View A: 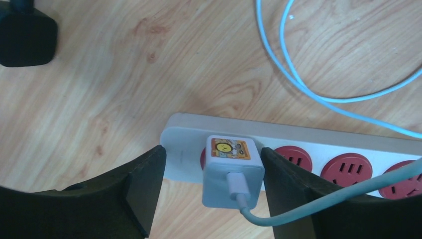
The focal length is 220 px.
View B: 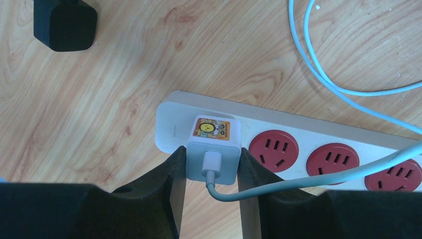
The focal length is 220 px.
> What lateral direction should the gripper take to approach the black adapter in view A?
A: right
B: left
B
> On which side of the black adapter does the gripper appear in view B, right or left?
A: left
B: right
B
